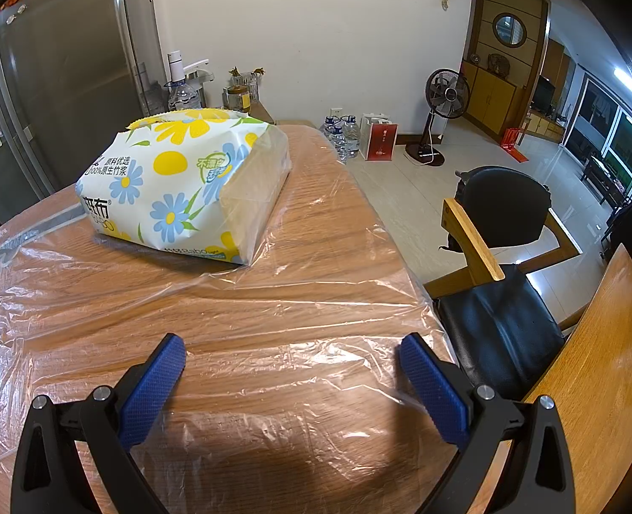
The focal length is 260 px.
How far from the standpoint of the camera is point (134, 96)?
0.529 m

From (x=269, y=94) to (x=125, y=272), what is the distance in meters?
1.520

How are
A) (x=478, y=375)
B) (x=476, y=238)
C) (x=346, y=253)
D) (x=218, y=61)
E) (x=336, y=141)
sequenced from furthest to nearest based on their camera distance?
1. (x=336, y=141)
2. (x=218, y=61)
3. (x=478, y=375)
4. (x=476, y=238)
5. (x=346, y=253)

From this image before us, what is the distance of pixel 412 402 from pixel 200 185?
13.9cm

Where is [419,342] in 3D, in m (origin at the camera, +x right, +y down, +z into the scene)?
(0.044, 0.035, 0.099)

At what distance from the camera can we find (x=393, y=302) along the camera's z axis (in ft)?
0.414

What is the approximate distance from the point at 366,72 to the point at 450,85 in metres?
0.590

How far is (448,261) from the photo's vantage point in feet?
4.061

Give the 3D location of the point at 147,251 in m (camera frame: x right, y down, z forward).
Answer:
(-0.103, -0.004, 0.136)

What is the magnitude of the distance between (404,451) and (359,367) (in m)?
0.045

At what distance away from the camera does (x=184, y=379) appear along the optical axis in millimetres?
96

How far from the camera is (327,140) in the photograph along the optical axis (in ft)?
0.735

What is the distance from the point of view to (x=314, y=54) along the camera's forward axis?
3.876ft

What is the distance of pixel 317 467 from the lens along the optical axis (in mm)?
79

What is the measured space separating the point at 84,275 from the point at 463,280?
1.906 feet

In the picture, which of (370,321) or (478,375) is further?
(478,375)

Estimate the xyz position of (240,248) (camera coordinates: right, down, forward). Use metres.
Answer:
(-0.037, -0.004, 0.124)

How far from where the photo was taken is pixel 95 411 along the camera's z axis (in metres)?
0.045

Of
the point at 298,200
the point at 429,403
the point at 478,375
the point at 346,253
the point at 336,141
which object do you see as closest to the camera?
the point at 429,403

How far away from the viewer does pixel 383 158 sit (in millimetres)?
1761

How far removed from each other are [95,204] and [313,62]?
5.169 feet

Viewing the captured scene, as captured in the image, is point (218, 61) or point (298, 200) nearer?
point (298, 200)

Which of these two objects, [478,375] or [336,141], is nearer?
[478,375]
